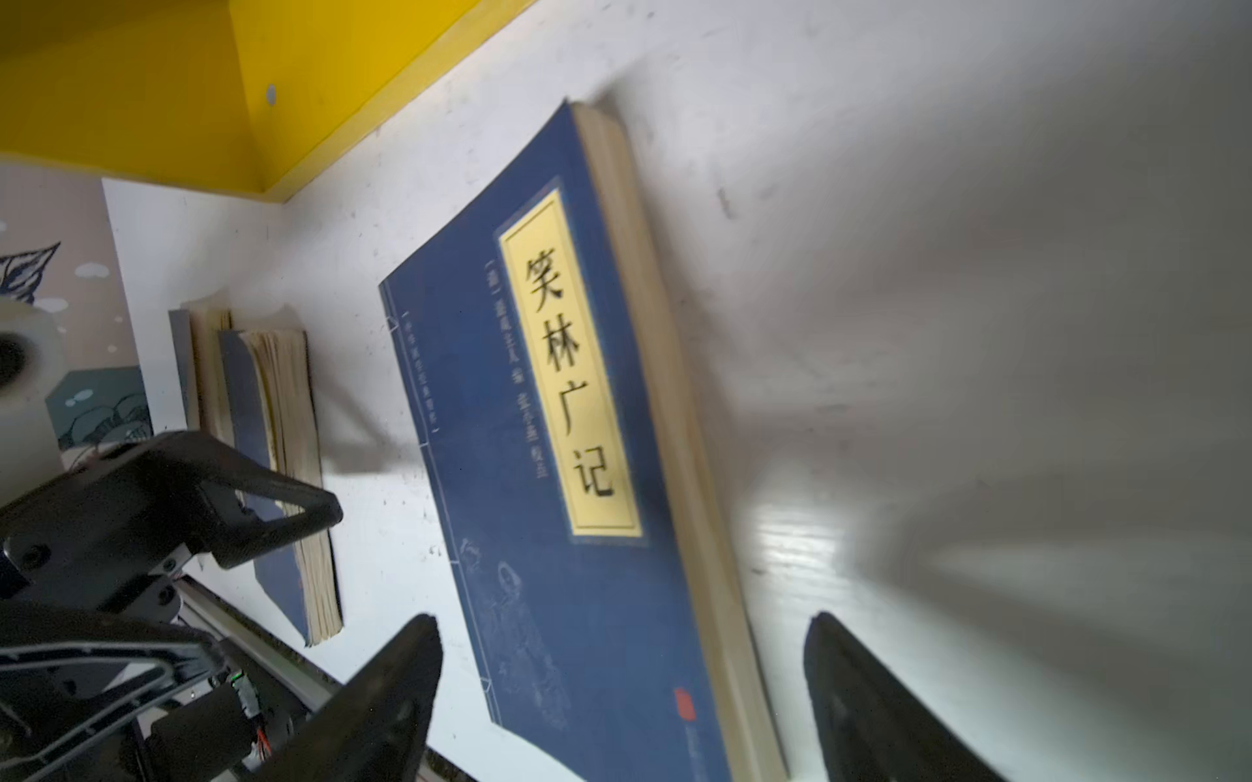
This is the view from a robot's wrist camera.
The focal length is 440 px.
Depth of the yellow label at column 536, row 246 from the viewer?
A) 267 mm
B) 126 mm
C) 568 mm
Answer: B
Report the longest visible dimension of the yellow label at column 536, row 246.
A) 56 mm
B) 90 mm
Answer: B
